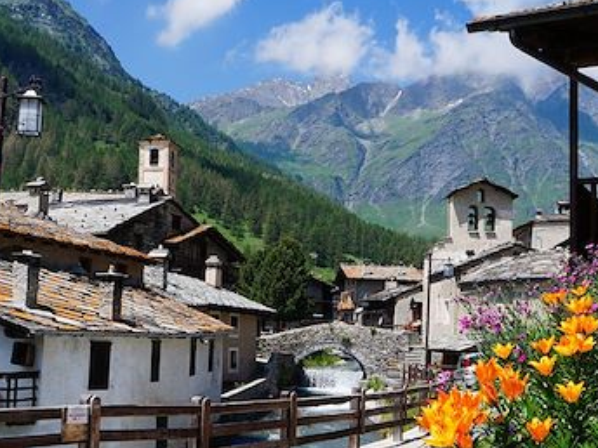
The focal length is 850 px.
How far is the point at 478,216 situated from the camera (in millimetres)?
54402

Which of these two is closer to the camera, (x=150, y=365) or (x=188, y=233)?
(x=150, y=365)

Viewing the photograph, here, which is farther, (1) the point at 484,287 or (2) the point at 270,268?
(2) the point at 270,268

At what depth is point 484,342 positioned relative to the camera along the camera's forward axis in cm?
717

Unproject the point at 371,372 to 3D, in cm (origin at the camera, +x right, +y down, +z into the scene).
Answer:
(422, 873, 4945)

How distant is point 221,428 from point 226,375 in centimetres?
2776

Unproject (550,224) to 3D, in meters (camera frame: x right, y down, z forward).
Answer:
(14.65, 0.10, 50.32)

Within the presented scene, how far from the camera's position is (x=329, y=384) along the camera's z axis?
49070 millimetres

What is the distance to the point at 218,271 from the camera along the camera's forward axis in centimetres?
4950

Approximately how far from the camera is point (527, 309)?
783cm

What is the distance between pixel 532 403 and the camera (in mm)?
5020

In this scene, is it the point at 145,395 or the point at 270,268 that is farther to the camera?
the point at 270,268

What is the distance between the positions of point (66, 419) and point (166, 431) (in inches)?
72.7

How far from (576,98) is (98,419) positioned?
24.5 feet

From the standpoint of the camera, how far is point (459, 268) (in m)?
40.8

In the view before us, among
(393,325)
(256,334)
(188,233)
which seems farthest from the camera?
(393,325)

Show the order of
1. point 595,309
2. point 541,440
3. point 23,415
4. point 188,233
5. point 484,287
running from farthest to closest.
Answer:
point 188,233, point 484,287, point 23,415, point 595,309, point 541,440

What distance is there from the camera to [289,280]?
228 ft

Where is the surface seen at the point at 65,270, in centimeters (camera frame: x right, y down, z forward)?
(-818, 161, 2920)

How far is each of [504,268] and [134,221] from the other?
29.0 meters

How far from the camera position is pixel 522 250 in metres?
43.2

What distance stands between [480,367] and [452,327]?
37.6 meters

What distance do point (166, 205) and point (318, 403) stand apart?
3984cm
